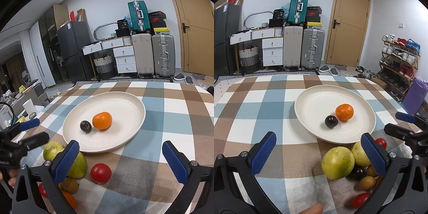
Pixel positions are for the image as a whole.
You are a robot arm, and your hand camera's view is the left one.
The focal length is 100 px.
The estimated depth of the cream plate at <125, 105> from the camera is twenty-six centimetres.
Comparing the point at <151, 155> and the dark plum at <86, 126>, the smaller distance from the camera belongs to the point at <151, 155>.
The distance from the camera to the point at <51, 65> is two hundred thirty-eight centimetres.
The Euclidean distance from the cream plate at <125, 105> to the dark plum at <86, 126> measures twelve centimetres.
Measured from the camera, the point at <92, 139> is twenty centimetres away.
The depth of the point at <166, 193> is eight centimetres.
